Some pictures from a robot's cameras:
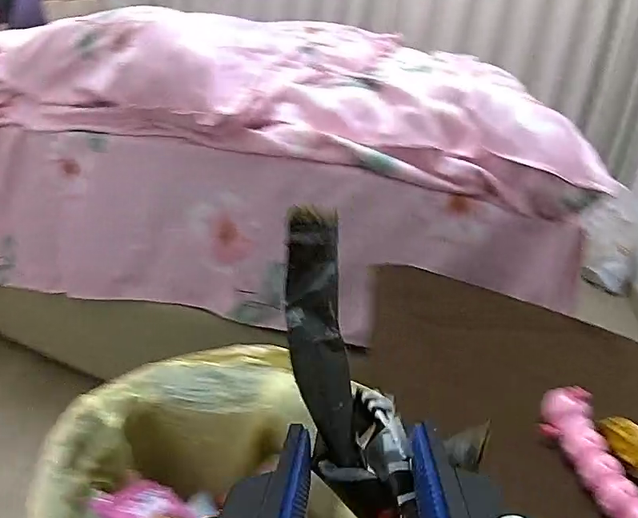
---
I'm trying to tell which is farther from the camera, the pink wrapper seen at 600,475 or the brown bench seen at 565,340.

The brown bench.

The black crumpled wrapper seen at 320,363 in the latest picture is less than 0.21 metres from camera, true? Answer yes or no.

Yes.

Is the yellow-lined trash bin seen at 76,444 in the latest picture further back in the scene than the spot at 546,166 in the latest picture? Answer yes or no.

No.

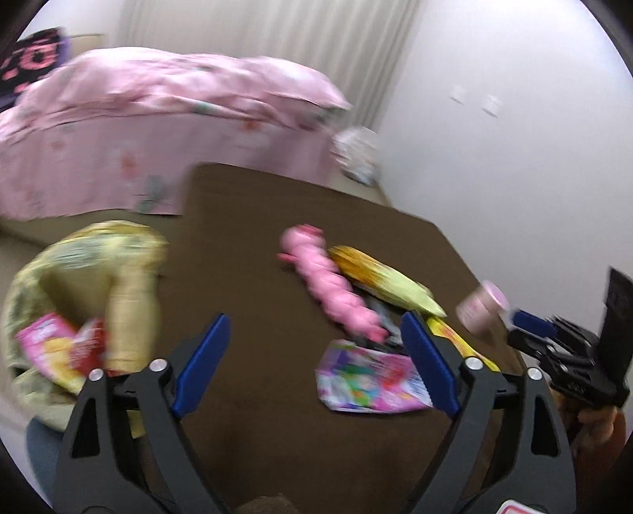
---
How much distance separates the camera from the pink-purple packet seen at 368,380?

About 0.18 metres.

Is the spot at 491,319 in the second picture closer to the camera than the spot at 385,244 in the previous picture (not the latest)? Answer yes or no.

Yes.

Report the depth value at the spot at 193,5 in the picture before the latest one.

About 2.31 metres.

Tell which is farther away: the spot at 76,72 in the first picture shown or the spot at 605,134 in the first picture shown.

The spot at 605,134 in the first picture shown.

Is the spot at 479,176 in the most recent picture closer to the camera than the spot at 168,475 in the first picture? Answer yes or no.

No.

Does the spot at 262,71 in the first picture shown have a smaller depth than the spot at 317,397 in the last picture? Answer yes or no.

No.

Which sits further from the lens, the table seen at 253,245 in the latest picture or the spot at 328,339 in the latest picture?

The table seen at 253,245 in the latest picture.

